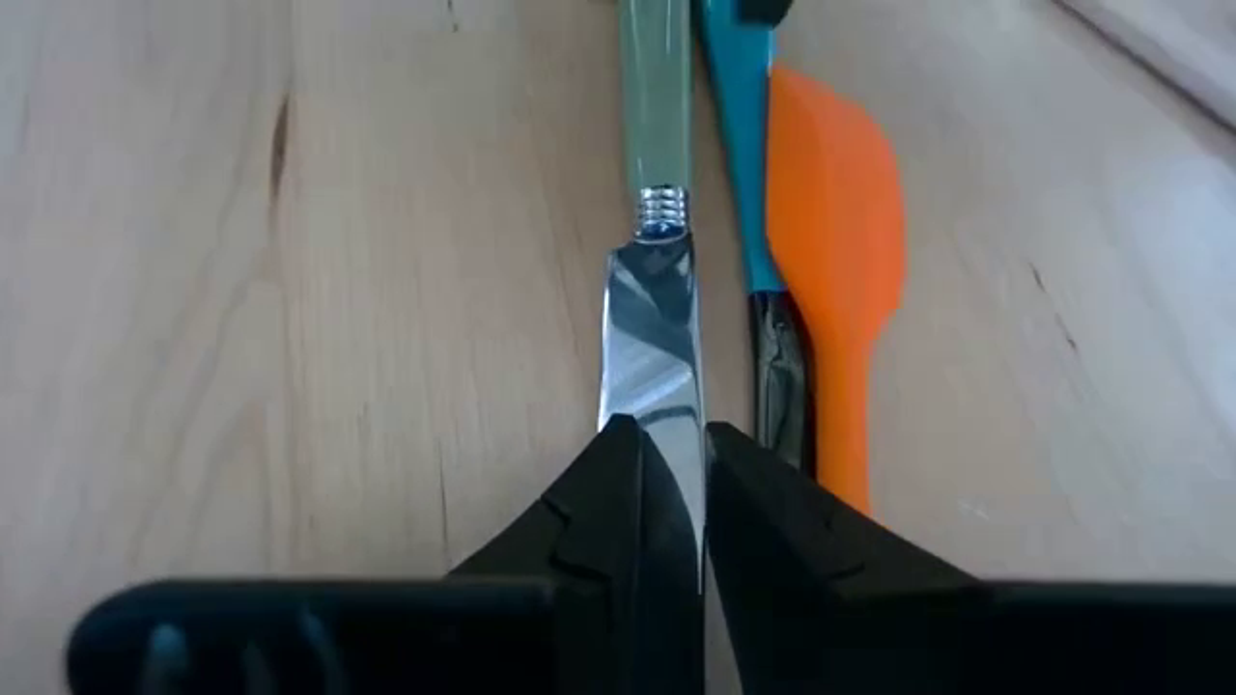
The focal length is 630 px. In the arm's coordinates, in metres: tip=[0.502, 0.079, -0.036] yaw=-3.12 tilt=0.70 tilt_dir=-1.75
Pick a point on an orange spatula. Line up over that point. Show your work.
Orange spatula: at (833, 213)
Where the gripper would land: (675, 450)
Error right in the image ≈ 0.021 m
Error up in the image ≈ 0.035 m
Image right, in the arm's axes = (cos(yaw), sin(yaw)) = (cos(-3.12), sin(-3.12)) = (-1.000, -0.022)
Image up, in the arm's axes = (-sin(yaw), cos(yaw)) = (0.022, -1.000)
Move = error right * image right + error up * image up = 0.021 * (-1.000, -0.022) + 0.035 * (0.022, -1.000) = (-0.020, -0.035) m
New position = tip + move = (0.502, 0.079) + (-0.020, -0.035) = (0.482, 0.044) m
Distance to move = sqrt((-0.020)^2 + (-0.035)^2) = 0.040 m
Already lined up (within 0.02 m)? 0.040 >= 0.02, so no
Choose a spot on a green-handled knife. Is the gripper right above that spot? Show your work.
Green-handled knife: at (657, 174)
Where the gripper would land: (675, 450)
Error right in the image ≈ -0.007 m
Error up in the image ≈ 0.040 m
Image right, in the arm's axes = (cos(yaw), sin(yaw)) = (cos(-3.12), sin(-3.12)) = (-1.000, -0.022)
Image up, in the arm's axes = (-sin(yaw), cos(yaw)) = (0.022, -1.000)
Move = error right * image right + error up * image up = -0.007 * (-1.000, -0.022) + 0.040 * (0.022, -1.000) = (0.008, -0.040) m
New position = tip + move = (0.502, 0.079) + (0.008, -0.040) = (0.510, 0.039) m
Distance to move = sqrt(0.008^2 + (-0.040)^2) = 0.041 m
Lined up (within 0.02 m)? 0.041 >= 0.02, so no
